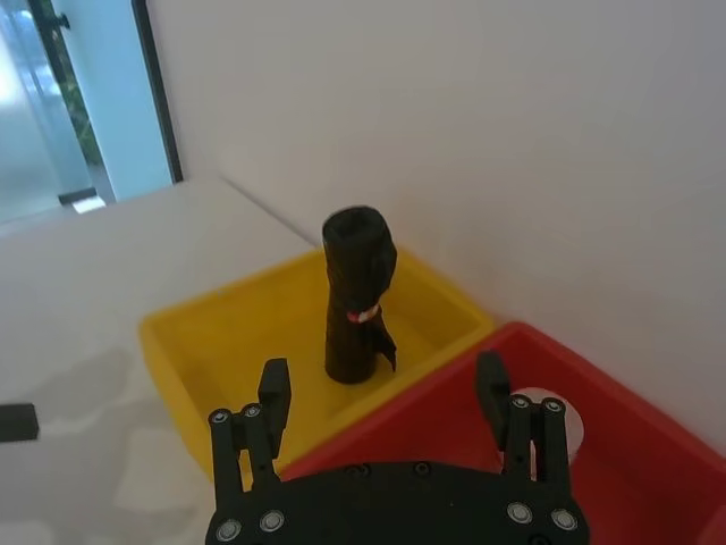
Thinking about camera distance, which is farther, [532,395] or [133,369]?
[133,369]

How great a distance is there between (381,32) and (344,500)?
362 millimetres

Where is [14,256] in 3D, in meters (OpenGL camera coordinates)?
(-0.409, 0.019, -0.515)

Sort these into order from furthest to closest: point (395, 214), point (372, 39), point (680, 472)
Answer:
point (395, 214)
point (372, 39)
point (680, 472)

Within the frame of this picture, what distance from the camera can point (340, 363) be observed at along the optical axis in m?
0.374

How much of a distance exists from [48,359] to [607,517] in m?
0.477

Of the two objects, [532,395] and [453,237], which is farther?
[453,237]

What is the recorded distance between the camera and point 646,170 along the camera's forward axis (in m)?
0.265

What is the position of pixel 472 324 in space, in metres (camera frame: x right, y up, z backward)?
(0.091, -0.044, -0.378)

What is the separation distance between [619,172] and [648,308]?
3.80 inches

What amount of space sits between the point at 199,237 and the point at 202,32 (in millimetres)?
267

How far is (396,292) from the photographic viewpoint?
449 millimetres

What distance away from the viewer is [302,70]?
458 millimetres

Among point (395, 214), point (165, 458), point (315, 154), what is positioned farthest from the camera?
point (315, 154)

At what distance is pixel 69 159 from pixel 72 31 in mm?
915

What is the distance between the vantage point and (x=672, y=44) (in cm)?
23.1

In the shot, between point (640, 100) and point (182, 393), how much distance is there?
33.7cm

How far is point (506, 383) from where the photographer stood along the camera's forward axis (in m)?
0.156

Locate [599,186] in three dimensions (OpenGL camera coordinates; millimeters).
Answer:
(153, 56, -289)

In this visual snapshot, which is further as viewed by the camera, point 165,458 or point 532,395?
point 165,458

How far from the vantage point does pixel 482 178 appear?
0.354 meters

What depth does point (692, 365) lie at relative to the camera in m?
0.295

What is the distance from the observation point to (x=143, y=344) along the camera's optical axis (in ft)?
1.096
